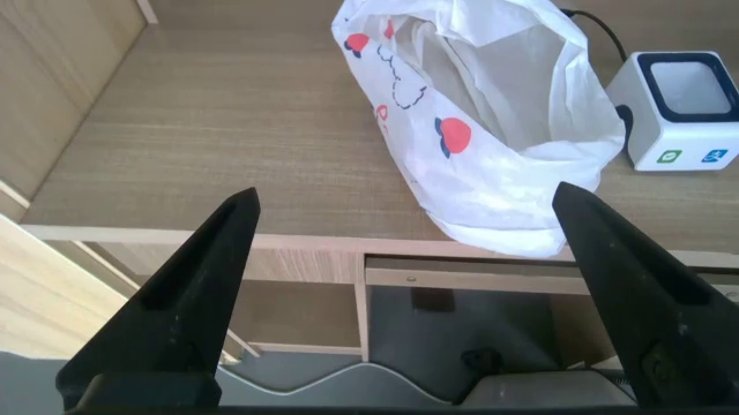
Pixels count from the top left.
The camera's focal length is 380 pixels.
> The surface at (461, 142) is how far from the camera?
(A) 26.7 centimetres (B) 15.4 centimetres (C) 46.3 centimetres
A
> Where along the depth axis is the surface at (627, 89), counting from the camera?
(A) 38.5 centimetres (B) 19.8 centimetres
A
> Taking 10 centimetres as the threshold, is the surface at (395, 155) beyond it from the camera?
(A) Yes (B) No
A
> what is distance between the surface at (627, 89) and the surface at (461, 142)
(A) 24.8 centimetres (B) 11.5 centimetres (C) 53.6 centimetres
A
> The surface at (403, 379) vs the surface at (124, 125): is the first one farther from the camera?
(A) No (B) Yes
B
